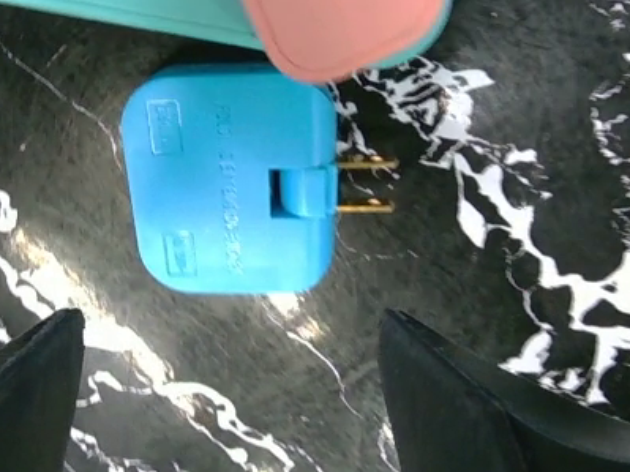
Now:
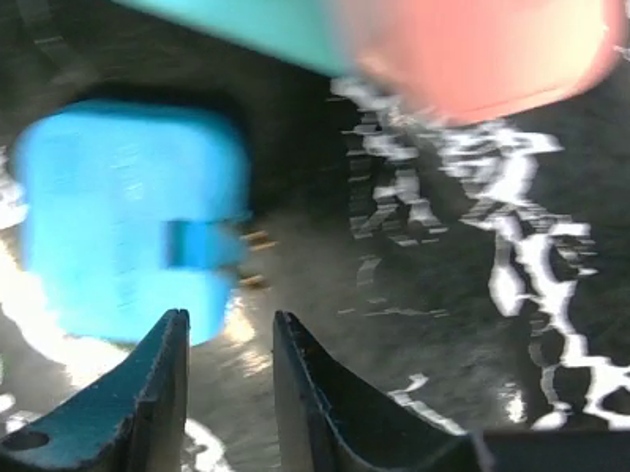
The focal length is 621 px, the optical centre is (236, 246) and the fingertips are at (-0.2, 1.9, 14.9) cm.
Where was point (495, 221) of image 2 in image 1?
[451, 159]
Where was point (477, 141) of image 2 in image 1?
[419, 85]
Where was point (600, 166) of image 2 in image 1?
[540, 92]
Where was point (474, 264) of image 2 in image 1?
[439, 202]
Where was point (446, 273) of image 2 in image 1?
[413, 215]
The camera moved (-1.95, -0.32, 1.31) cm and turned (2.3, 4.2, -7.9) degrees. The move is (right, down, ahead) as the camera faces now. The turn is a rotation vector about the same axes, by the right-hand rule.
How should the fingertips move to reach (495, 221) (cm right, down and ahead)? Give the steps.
Same point in image 1: (451, 159)
Lens distortion: small
With the camera's turn undone = (451, 159) rotated by (-2.3, -4.2, 7.9) degrees = (408, 212)
Shift in x = 408 − 495 = -87 px
Pixels from centre = 408 − 236 = 172 px
Depth = (focal length × move right − pixels from centre × move ahead) ÷ shift = (621 × (-1.95) − 172 × 1.31) ÷ (-87) = (-1210.95 − 225.32) ÷ (-87) = -1436.27 ÷ (-87) = 16.5 cm
Right of the camera = (x − centre x) × depth ÷ focal length = (495 − 236) × 16.5 ÷ 621 = 6.9 cm
Down from the camera = (y − centre y) × depth ÷ focal length = (221 − 246) × 16.5 ÷ 621 = -0.7 cm
Offset = (right, down, depth) − fingertips = (6.9, -0.7, 16.5) − (-0.2, 1.9, 14.9) = (7.1, -2.6, 1.6) cm
Would the fingertips close on that exact spot? no
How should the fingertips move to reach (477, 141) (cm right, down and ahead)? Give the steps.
Same point in image 1: (419, 85)
Lens distortion: small
With the camera's turn undone = (419, 85) rotated by (-2.3, -4.2, 7.9) degrees = (387, 137)
Shift in x = 387 − 477 = -90 px
Pixels from centre = 387 − 236 = 151 px
Depth = (focal length × move right − pixels from centre × move ahead) ÷ shift = (621 × (-1.95) − 151 × 1.31) ÷ (-90) = (-1210.95 − 197.81) ÷ (-90) = -1408.76 ÷ (-90) = 15.7 cm
Right of the camera = (x − centre x) × depth ÷ focal length = (477 − 236) × 15.7 ÷ 621 = 6.1 cm
Down from the camera = (y − centre y) × depth ÷ focal length = (141 − 246) × 15.7 ÷ 621 = -2.7 cm
Offset = (right, down, depth) − fingertips = (6.1, -2.7, 15.7) − (-0.2, 1.9, 14.9) = (6.3, -4.6, 0.8) cm
Would the fingertips close on that exact spot? no
